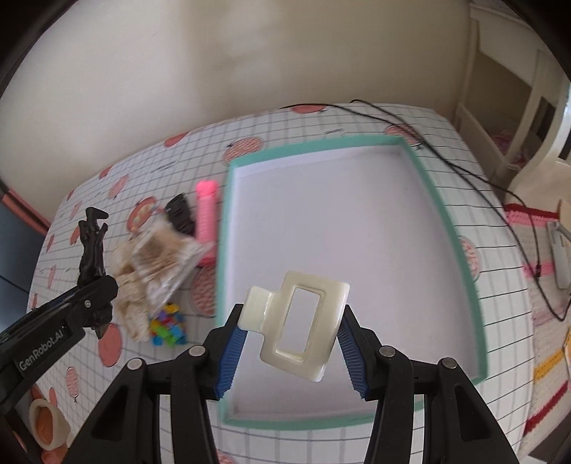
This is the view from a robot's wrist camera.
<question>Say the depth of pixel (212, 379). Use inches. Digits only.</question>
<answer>2.5</answer>
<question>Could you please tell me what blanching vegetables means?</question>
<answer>Boiling them briefly, then cooling them quickly in cold water.</answer>
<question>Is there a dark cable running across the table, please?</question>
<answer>Yes, there is.</answer>
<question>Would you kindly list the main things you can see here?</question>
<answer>A tray, a cream object, a patterned tablecloth, a black cable, a pink item, a crinkled packet and black gripper parts.</answer>
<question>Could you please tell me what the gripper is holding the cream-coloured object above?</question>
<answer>The gripper is holding it above a white tray with a teal rim.</answer>
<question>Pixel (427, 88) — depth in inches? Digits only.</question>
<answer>11.9</answer>
